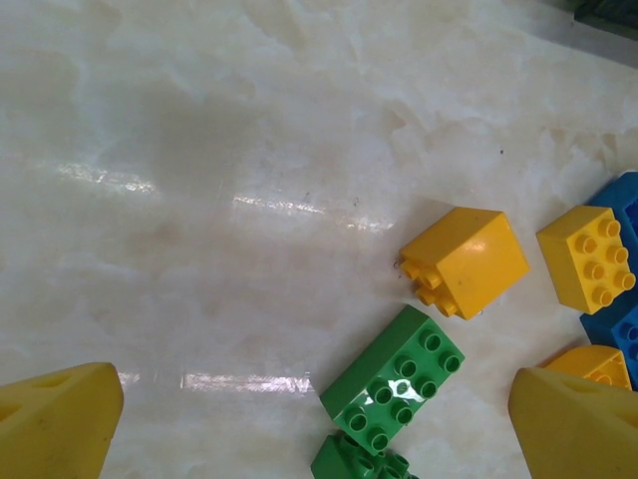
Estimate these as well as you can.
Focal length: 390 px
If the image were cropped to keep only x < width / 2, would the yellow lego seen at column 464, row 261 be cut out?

yes

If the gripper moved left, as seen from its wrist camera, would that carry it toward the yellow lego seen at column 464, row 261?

no

